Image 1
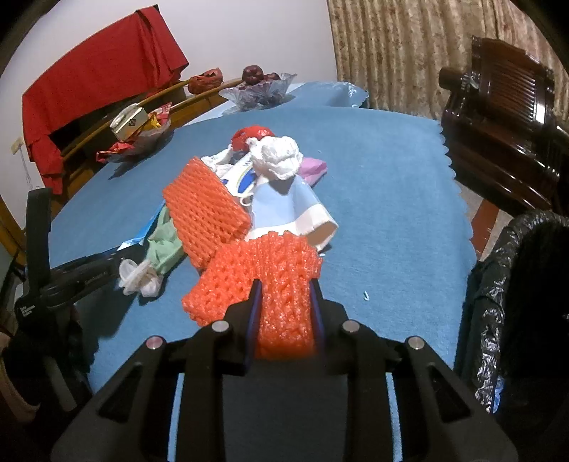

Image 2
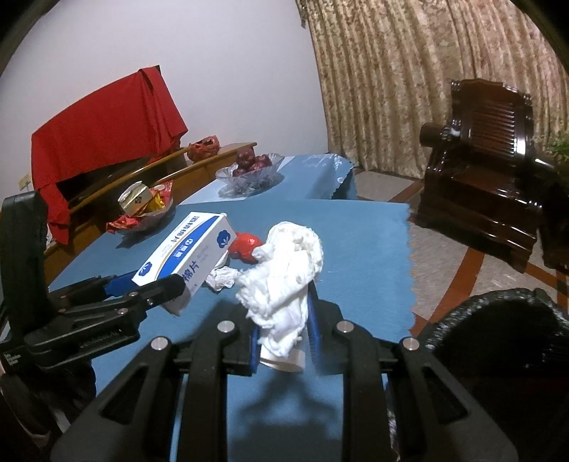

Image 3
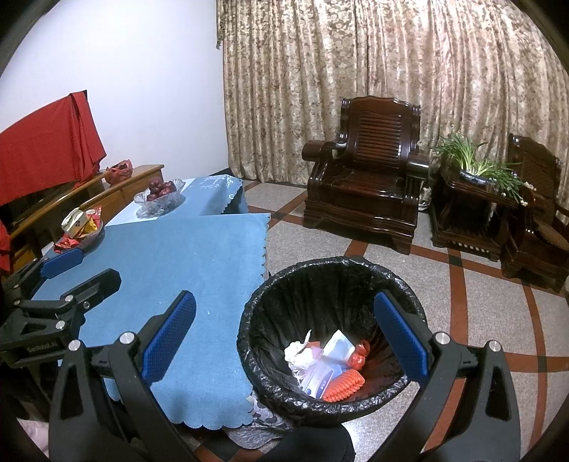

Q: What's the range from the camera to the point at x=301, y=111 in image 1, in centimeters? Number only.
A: 44.6
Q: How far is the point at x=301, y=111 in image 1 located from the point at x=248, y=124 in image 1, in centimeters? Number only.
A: 13.0
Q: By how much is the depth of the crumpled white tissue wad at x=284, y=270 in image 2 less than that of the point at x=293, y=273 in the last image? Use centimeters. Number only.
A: 35.1
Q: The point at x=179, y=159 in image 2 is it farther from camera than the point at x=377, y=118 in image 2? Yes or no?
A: No
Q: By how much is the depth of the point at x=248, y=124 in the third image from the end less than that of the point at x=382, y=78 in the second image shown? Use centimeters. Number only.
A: 106.1
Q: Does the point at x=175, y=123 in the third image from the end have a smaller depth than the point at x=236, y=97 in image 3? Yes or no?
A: Yes
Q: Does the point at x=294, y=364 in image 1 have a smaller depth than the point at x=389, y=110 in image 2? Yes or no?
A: Yes
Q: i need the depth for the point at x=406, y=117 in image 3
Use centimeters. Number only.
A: 138.5
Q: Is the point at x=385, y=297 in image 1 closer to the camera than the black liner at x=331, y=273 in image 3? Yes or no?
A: Yes
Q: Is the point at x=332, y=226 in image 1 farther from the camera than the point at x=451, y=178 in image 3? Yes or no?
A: No
